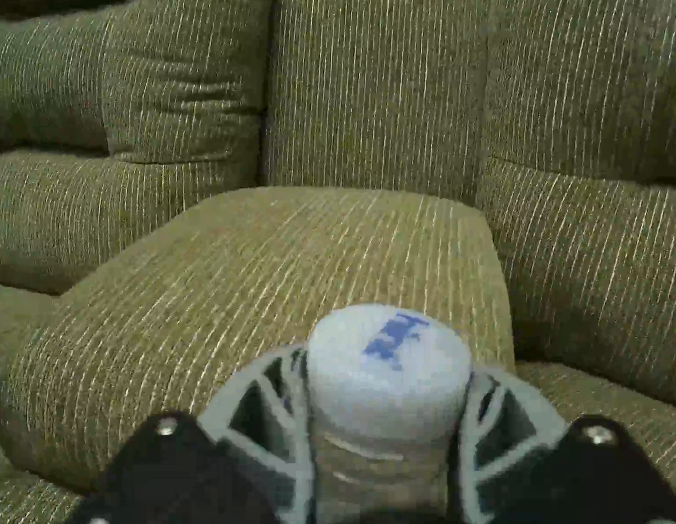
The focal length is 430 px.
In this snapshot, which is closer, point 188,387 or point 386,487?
point 386,487

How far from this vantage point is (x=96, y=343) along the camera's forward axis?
0.245 metres

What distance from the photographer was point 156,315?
10.20 inches

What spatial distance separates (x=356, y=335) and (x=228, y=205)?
0.358 metres

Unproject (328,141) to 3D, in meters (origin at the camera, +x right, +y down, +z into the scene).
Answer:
(-0.015, -0.158, 0.557)

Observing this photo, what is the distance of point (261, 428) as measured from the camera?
9.0cm

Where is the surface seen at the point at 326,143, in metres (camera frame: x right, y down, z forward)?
(-0.017, -0.155, 0.558)

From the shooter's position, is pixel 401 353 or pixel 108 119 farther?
pixel 108 119

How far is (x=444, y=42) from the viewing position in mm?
507

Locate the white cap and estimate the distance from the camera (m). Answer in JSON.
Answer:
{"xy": [390, 349], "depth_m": 0.089}

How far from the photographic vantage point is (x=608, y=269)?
382 millimetres

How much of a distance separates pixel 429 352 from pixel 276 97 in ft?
1.769

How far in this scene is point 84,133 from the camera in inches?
21.30

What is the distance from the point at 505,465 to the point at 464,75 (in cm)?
53.4

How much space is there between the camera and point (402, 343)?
0.296 ft

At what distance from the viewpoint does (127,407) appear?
22.1 centimetres

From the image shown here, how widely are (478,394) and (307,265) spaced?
0.711 ft

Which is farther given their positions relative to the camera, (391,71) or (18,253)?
(18,253)
